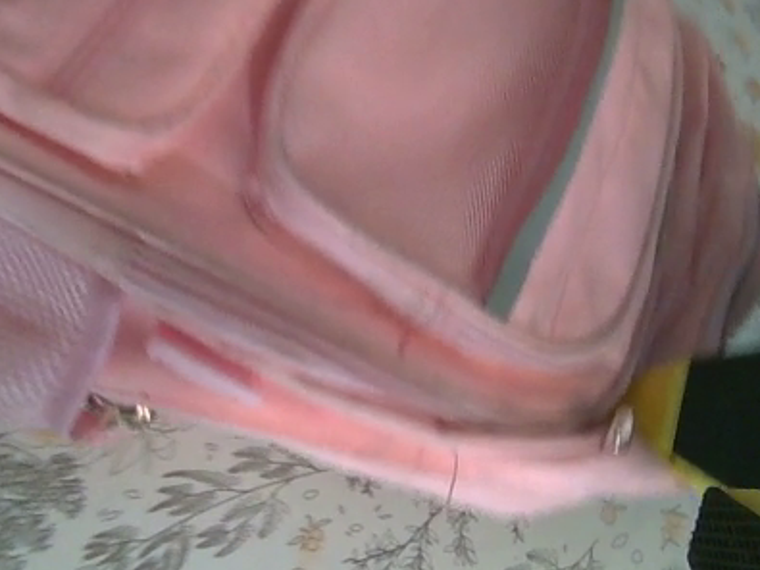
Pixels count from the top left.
Query: Along the approach vector, what's the offset from the TCP to the bag at [458, 139]?
Result: 16.8 centimeters.
Query: how much do we shift the wrist sideways to center the fingers on the bag at [458, 139]
Result: Right by 4.6 centimeters.
